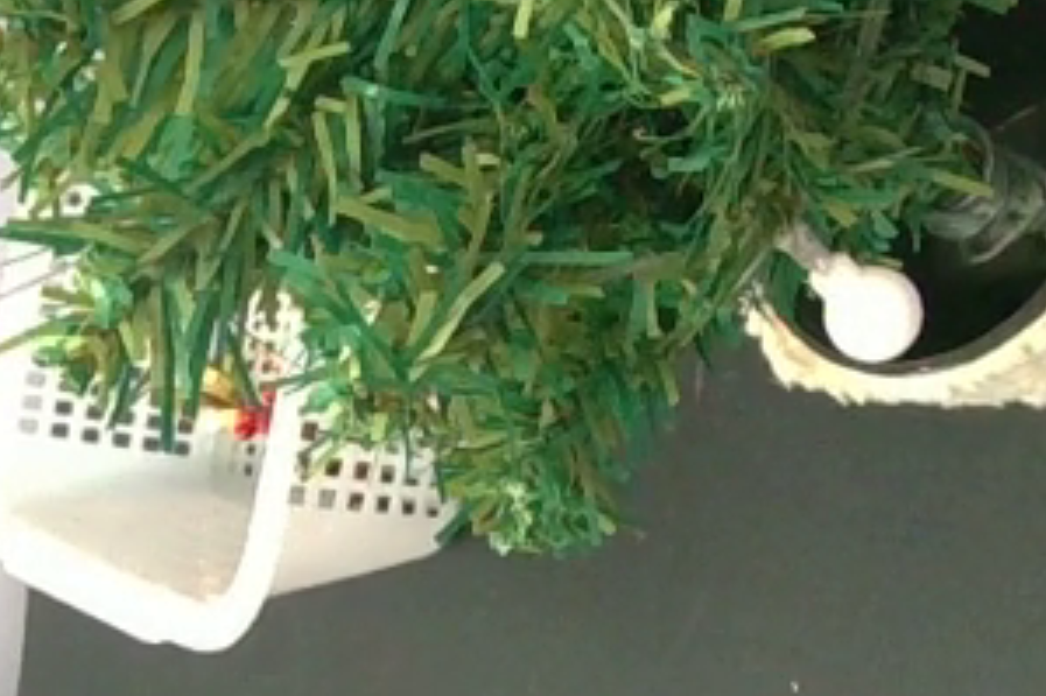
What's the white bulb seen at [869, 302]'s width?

roughly 1.5 centimeters

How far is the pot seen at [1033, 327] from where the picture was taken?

Maybe 28.0 centimeters.

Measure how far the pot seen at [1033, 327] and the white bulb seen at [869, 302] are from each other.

Straight line: 8.1 centimeters.

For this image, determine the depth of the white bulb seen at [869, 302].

21.6 centimeters or so.

